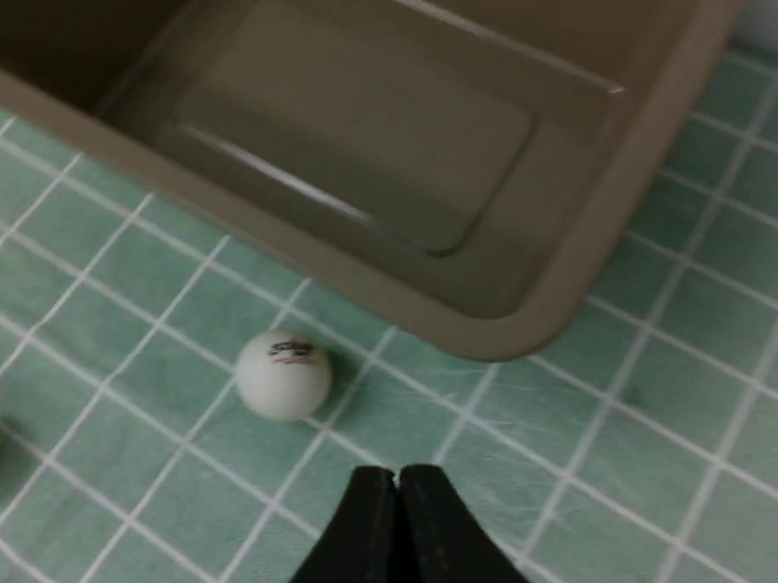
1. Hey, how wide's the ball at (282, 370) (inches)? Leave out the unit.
1.3
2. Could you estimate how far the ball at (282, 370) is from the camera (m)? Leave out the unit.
0.257
